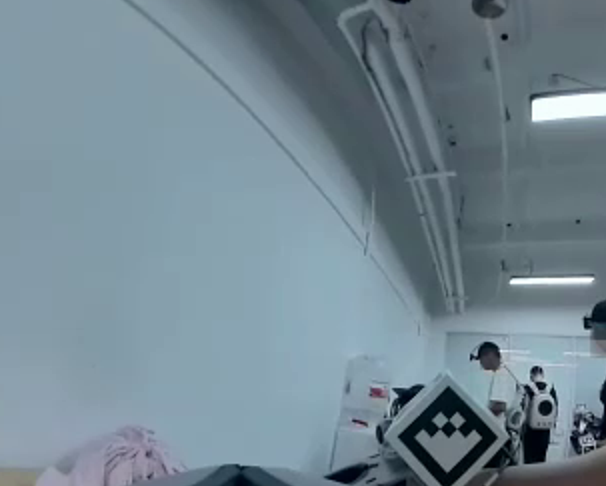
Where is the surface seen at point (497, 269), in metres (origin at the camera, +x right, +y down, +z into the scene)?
(3.489, 0.325, 5.194)

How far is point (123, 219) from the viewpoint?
2.480 feet

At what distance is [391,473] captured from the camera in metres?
0.189

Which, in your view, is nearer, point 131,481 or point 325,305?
point 131,481

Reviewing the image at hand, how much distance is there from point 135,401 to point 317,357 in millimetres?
1091

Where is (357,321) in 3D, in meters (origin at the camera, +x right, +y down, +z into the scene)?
(0.402, 0.551, 2.157)

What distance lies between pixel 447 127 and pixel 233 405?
3590mm

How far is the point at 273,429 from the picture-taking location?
1.175 metres

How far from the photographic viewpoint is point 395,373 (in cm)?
303.6

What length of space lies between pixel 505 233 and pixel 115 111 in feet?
13.315

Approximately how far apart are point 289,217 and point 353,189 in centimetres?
102.7

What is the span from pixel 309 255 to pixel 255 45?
3.795 feet

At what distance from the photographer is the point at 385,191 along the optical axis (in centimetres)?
320.4

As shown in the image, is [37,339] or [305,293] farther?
[305,293]

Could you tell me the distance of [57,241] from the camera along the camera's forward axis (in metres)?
0.585

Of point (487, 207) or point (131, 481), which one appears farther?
point (487, 207)

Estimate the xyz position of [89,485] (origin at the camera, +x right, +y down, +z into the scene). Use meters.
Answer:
(-0.378, 0.426, 0.340)

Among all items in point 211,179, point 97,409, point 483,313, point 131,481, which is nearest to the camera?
point 131,481

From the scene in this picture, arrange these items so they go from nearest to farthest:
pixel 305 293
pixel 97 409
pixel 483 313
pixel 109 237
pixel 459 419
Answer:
pixel 459 419, pixel 97 409, pixel 109 237, pixel 305 293, pixel 483 313

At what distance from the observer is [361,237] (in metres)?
2.404

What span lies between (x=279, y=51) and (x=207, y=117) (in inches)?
37.40

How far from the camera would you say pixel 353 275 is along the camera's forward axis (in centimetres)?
217.3

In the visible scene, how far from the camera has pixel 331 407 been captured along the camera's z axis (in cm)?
168.4
